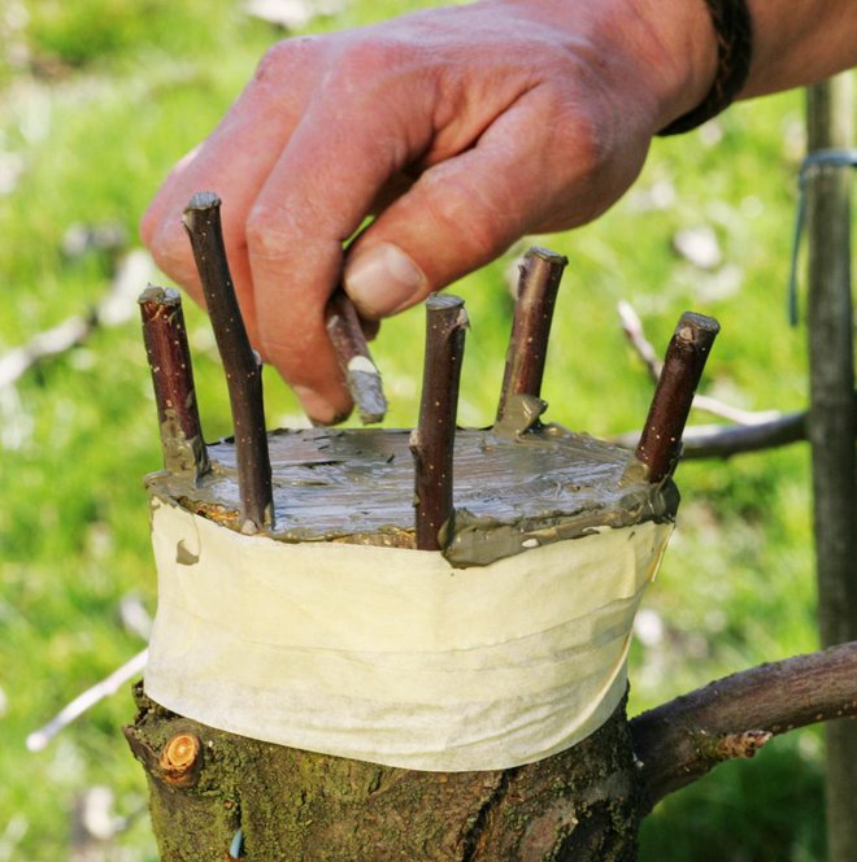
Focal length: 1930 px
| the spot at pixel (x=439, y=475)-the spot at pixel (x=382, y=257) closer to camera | the spot at pixel (x=439, y=475) |
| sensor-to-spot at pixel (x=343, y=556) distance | 54.0 centimeters |
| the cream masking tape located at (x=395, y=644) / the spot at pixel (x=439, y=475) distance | 5.4 centimeters |
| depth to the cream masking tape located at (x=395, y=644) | 54.5 centimeters |
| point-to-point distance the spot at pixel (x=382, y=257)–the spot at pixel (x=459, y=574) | 17.5 centimeters |
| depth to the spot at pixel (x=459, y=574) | 53.9 centimeters |
